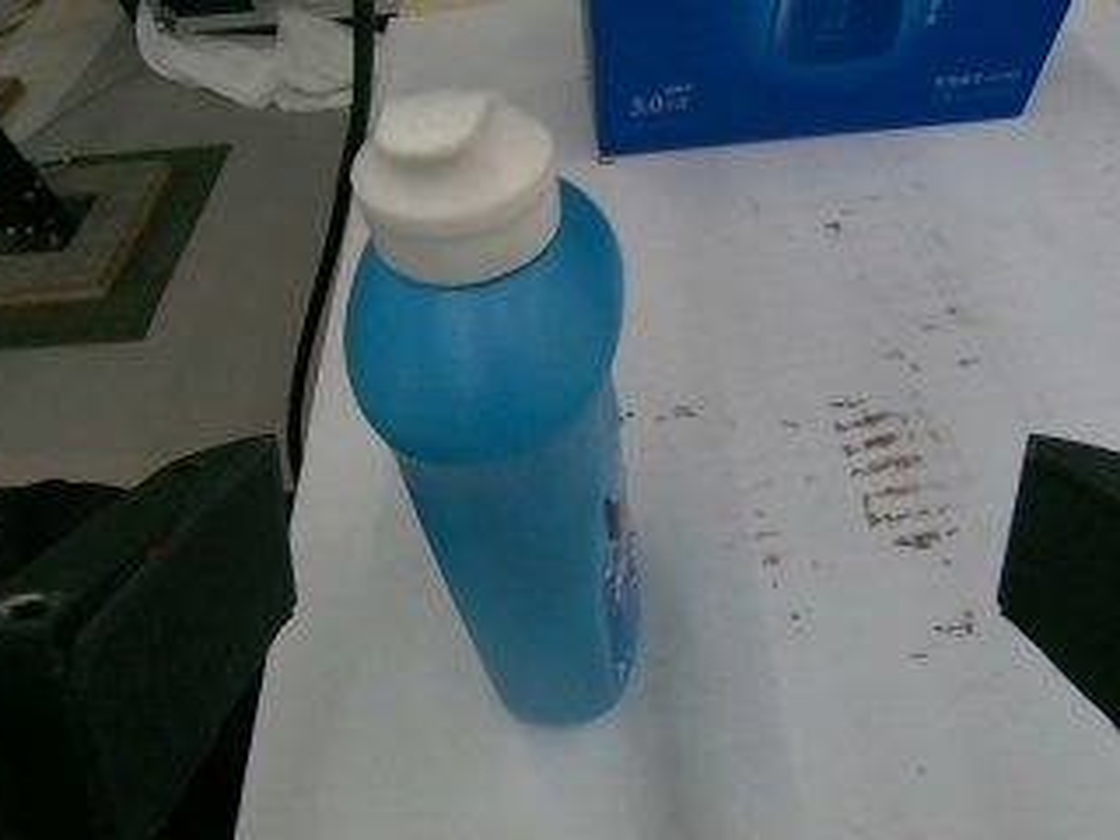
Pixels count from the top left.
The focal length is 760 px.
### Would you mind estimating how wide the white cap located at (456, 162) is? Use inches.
Somewhere near 1.2 in.

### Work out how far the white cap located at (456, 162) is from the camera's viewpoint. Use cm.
It's roughly 10.9 cm from the lens.

